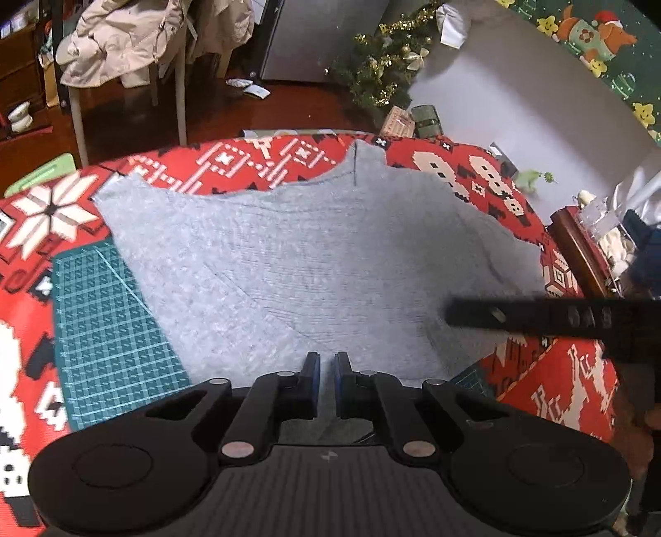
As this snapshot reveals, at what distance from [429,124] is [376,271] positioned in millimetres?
1097

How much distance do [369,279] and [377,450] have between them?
18.1 centimetres

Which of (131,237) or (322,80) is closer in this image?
(131,237)

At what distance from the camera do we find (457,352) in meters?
0.233

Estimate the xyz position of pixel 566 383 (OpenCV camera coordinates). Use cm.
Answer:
(27.5, 11.1, 26.7)

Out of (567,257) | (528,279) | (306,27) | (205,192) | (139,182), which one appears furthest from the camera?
(306,27)

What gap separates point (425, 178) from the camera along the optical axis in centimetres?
32.5

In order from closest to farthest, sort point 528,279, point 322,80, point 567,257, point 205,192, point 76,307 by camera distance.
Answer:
point 76,307 → point 205,192 → point 528,279 → point 567,257 → point 322,80

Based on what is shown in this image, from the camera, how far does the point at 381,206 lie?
0.276 metres

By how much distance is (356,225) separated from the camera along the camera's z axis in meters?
0.256

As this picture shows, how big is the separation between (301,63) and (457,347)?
1547mm

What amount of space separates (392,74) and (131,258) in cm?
139.4

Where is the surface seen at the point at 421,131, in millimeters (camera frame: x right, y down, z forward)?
(372, -637, 1098)

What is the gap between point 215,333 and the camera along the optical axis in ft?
0.571

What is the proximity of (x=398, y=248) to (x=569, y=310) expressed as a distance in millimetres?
152

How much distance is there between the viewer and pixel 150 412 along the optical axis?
0.228ft

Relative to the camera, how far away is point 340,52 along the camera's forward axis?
1213mm

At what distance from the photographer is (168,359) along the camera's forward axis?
0.537 ft

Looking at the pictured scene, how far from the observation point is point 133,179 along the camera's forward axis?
0.196m

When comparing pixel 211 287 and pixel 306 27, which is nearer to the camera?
pixel 211 287

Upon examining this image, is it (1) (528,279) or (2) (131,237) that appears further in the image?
(1) (528,279)

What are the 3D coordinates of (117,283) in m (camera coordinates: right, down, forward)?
(-0.141, -0.003, 0.171)

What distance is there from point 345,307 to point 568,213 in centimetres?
63.1
